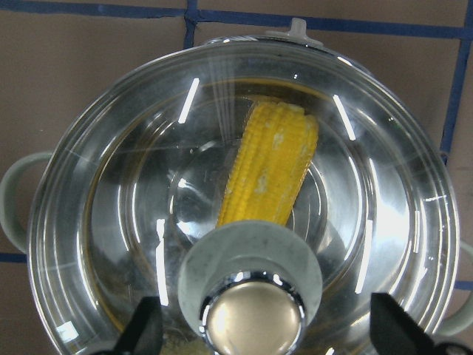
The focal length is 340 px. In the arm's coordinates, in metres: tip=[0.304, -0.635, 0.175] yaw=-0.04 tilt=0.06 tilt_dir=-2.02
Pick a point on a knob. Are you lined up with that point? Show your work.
Knob: at (251, 315)
Spot straight below the gripper: (264, 303)
Error right in the image ≈ -0.006 m
Error up in the image ≈ 0.007 m, after correcting for the viewing angle (in raw pixels, the point is below the landing spot)
Image right, in the arm's axes = (cos(yaw), sin(yaw)) = (cos(-0.04), sin(-0.04)) = (0.999, -0.040)
Image up, in the arm's axes = (-sin(yaw), cos(yaw)) = (0.040, 0.999)
Move = error right × image right + error up × image up = -0.006 × (0.999, -0.040) + 0.007 × (0.040, 0.999) = (-0.006, 0.007) m
New position = tip + move = (0.304, -0.635) + (-0.006, 0.007) = (0.298, -0.628) m
Distance to move = √((-0.006)² + 0.007²) = 0.009 m
Lined up (within 0.02 m)? 0.009 < 0.02, so yes
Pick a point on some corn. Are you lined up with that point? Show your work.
Corn: at (269, 170)
Spot straight below the gripper: (264, 303)
Error right in the image ≈ 0.008 m
Error up in the image ≈ 0.053 m
Image right, in the arm's axes = (cos(yaw), sin(yaw)) = (cos(-0.04), sin(-0.04)) = (0.999, -0.040)
Image up, in the arm's axes = (-sin(yaw), cos(yaw)) = (0.040, 0.999)
Move = error right × image right + error up × image up = 0.008 × (0.999, -0.040) + 0.053 × (0.040, 0.999) = (0.010, 0.053) m
New position = tip + move = (0.304, -0.635) + (0.010, 0.053) = (0.314, -0.582) m
Distance to move = √(0.010² + 0.053²) = 0.054 m
Lined up (within 0.02 m)? 0.054 ≥ 0.02, so no
